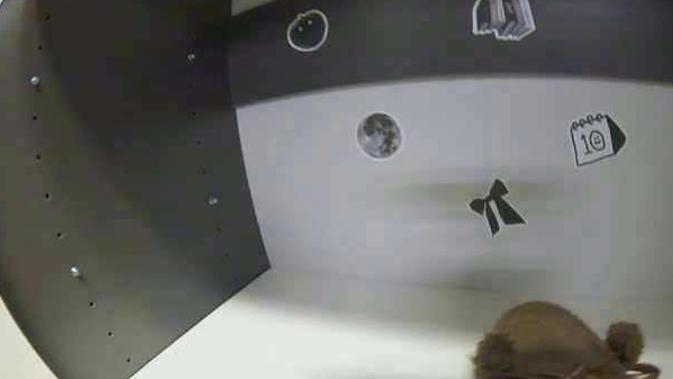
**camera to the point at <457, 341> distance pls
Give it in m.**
Estimated at 0.231 meters.

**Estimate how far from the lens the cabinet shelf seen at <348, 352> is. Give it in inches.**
Looks like 9.6 inches.

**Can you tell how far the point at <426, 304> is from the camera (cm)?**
The camera is 28.9 centimeters from the point at <426, 304>.

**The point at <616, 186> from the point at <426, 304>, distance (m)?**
They're about 0.196 meters apart.

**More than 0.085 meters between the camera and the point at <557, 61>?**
yes

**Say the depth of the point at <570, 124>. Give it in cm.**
Roughly 21.7 centimeters from the viewpoint.

